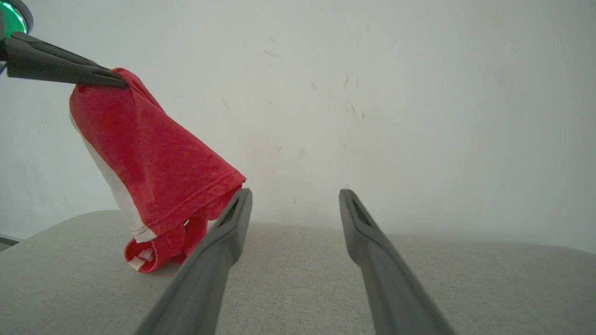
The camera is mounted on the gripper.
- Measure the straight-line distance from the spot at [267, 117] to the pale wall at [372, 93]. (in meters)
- I'd say 0.22 meters.
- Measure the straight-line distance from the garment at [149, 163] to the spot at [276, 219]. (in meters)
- I'd say 0.41 meters.
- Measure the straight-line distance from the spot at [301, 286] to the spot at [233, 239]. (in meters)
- I'd say 0.24 meters.
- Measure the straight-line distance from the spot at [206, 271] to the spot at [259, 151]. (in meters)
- I'd say 0.47 meters.
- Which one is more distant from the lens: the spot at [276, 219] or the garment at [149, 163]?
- The spot at [276, 219] is the farther one.
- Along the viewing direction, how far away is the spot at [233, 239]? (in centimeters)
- About 9 centimeters.
